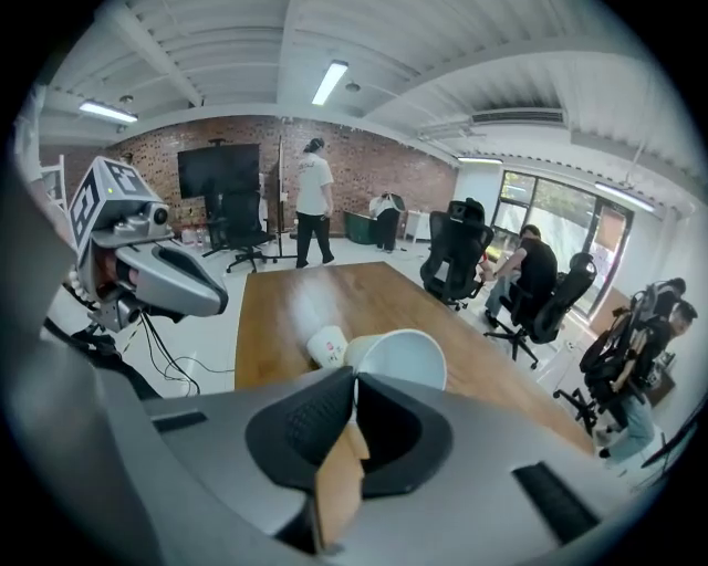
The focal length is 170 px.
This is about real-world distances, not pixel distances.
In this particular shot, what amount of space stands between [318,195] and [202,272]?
1.824 meters

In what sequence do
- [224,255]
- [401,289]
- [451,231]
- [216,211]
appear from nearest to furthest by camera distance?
[401,289] < [451,231] < [216,211] < [224,255]

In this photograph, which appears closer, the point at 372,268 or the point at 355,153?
the point at 372,268

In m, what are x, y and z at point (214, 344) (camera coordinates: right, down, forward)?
(-1.077, 0.508, 1.027)

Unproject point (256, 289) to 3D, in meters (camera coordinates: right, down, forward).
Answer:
(-0.307, 0.031, 0.488)

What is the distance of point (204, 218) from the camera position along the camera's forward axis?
2.334 meters

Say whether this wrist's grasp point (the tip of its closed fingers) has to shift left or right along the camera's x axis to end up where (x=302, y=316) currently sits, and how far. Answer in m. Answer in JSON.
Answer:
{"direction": "left", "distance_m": 0.121}

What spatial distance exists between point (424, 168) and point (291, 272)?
4.881m

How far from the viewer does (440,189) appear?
4.308m

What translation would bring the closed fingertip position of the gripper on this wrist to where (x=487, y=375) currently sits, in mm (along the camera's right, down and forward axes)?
(314, 166, 180)

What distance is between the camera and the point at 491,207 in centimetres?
364.9

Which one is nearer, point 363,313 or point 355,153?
point 363,313

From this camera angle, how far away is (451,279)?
3.941 feet

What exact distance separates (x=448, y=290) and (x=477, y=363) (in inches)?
39.97

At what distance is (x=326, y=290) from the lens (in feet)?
1.751

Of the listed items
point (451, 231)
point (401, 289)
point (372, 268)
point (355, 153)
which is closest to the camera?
point (401, 289)

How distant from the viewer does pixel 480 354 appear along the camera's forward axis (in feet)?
1.123

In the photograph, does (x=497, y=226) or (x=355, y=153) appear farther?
(x=497, y=226)

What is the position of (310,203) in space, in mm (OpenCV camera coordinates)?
(-474, -850, 1753)

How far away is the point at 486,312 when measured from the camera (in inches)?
67.41

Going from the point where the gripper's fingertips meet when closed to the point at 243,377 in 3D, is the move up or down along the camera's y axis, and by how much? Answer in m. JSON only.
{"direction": "down", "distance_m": 0.126}

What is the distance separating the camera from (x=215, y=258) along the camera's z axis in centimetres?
228.5

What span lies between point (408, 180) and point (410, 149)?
0.810 meters

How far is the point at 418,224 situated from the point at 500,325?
328.1 centimetres

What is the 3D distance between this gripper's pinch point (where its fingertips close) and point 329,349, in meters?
0.162

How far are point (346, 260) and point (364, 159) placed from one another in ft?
7.967

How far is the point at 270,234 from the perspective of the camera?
2.085 m
